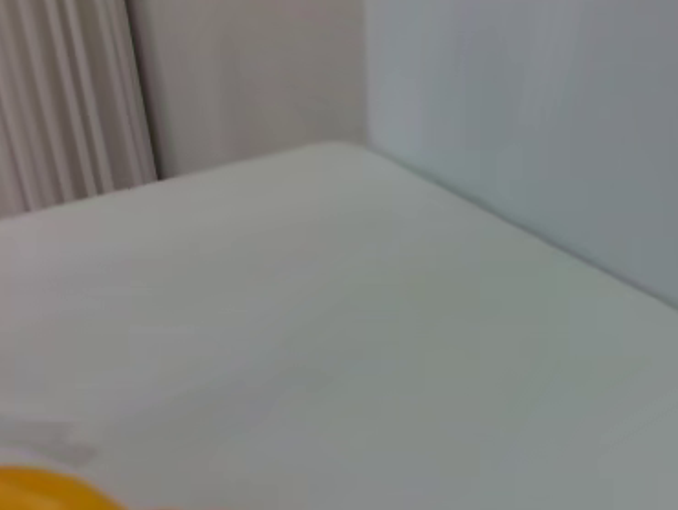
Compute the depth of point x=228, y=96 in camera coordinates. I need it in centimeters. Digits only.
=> 165.5
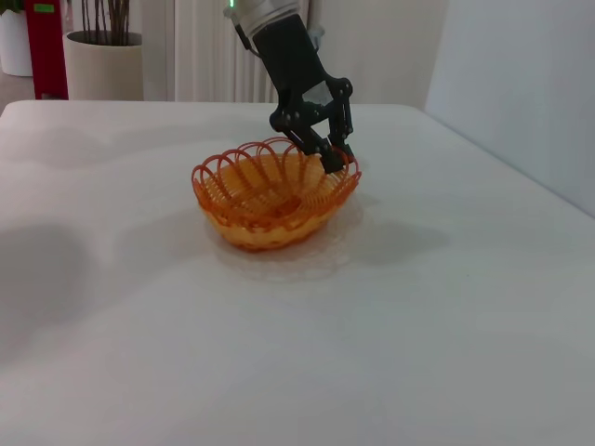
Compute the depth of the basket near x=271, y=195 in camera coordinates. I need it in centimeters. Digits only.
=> 53.1
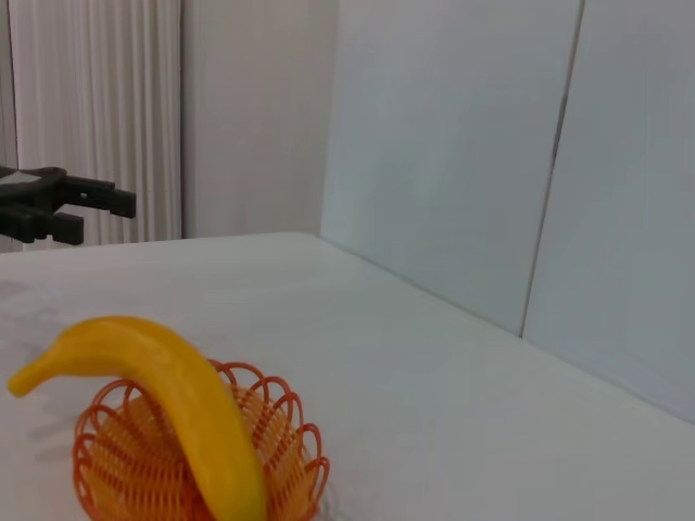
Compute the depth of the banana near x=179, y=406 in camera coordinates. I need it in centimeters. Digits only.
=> 36.0
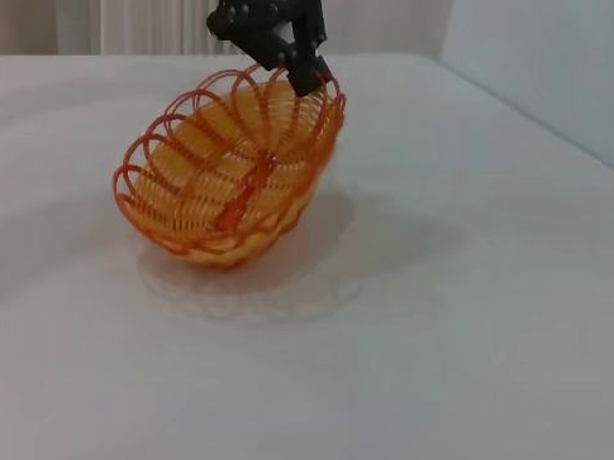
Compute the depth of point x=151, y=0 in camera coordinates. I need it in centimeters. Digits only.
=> 189.4
